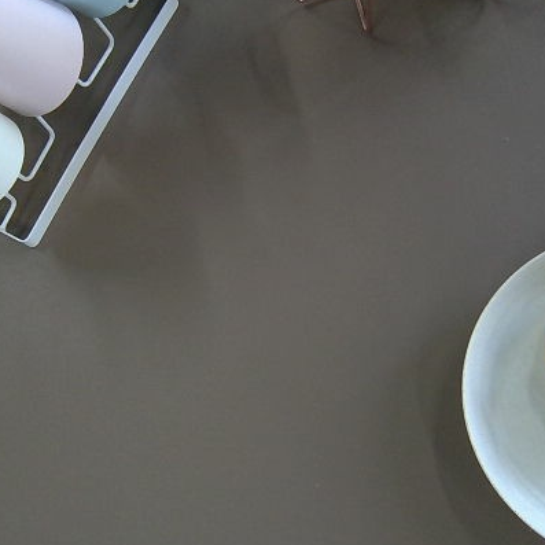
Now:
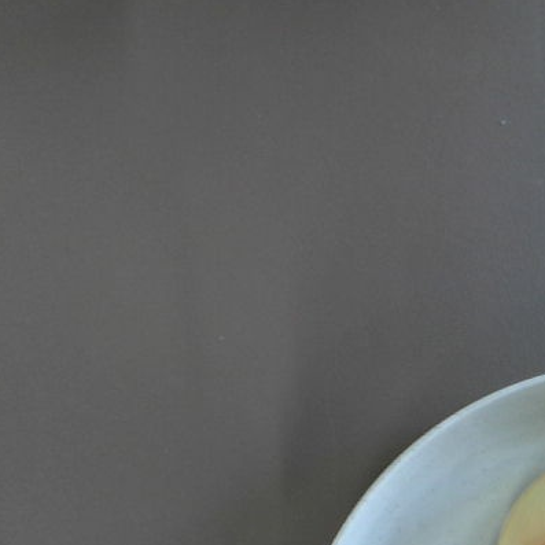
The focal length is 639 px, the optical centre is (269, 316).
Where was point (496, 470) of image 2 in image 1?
[543, 304]
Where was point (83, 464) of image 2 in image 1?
[340, 349]
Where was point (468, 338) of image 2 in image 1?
[514, 247]
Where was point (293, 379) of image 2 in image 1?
[430, 288]
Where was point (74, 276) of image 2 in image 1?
[314, 265]
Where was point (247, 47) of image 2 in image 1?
[368, 139]
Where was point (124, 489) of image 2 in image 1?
[362, 356]
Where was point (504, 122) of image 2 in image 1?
[506, 140]
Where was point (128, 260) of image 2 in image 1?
[337, 252]
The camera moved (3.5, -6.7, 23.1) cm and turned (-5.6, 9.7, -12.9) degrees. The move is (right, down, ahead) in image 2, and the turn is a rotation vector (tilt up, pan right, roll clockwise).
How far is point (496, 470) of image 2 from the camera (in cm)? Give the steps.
In image 1: (543, 304)
Lens distortion: small
With the camera's turn undone = (543, 304) rotated by (5.6, -9.7, 12.9) degrees = (427, 291)
Disparity in y = 291 − 470 = -179 px
Pixels from centre = 291 − 316 = -25 px
Depth = (focal length × move down − pixels from centre × move ahead) ÷ disparity = (639 × (-6.7) − (-25) × 23.1) ÷ (-179) = (-4281.3 − (-577.5)) ÷ (-179) = -3703.8 ÷ (-179) = 20.7 cm
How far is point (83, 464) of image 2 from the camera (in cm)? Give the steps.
In image 1: (340, 349)
Lens distortion: small
With the camera's turn undone = (340, 349) rotated by (5.6, -9.7, 12.9) degrees = (230, 290)
Disparity in y = 290 − 464 = -174 px
Pixels from centre = 290 − 316 = -26 px
Depth = (focal length × move down − pixels from centre × move ahead) ÷ disparity = (639 × (-6.7) − (-26) × 23.1) ÷ (-174) = (-4281.3 − (-600.6)) ÷ (-174) = -3680.7 ÷ (-174) = 21.2 cm
